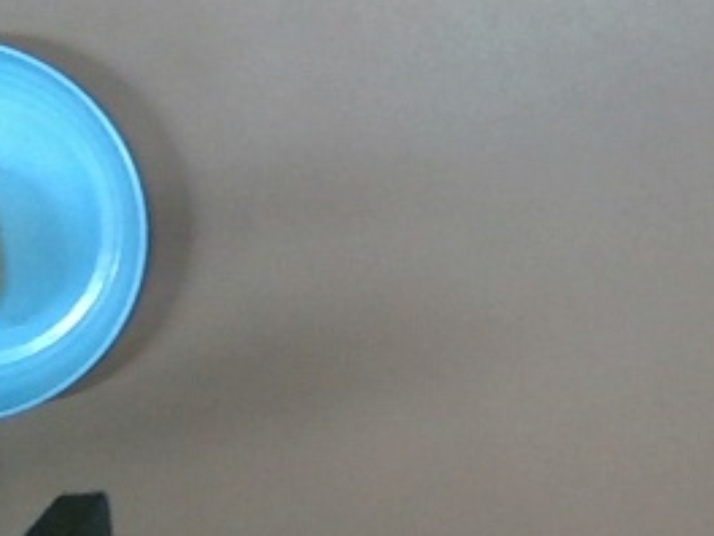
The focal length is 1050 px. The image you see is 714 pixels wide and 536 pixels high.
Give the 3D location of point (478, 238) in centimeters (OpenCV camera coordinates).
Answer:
(6.7, -1.7, 57.3)

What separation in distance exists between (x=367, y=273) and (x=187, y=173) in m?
0.111

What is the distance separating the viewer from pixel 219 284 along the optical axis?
1.922 feet

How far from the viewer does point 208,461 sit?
1.988 ft

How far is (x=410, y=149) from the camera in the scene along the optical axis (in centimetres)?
56.5

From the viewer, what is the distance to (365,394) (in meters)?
0.594

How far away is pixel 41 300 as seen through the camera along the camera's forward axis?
22.91 inches

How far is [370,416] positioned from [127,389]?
0.132 metres

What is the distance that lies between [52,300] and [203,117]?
0.408 feet

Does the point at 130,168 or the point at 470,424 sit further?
the point at 470,424

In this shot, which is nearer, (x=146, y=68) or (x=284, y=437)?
(x=146, y=68)

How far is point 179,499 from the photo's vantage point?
24.06 inches

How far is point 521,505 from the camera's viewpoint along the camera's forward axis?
603mm

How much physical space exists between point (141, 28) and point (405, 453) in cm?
27.3

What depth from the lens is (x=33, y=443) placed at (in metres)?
0.609

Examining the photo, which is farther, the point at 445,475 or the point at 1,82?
the point at 445,475

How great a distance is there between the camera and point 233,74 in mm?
562

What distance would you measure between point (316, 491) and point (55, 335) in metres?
0.164

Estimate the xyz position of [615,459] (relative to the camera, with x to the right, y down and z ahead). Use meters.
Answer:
(0.147, 0.108, 0.596)

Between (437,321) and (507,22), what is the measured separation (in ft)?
0.553

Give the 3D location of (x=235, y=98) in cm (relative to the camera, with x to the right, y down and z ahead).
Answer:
(-6.4, -9.2, 56.5)
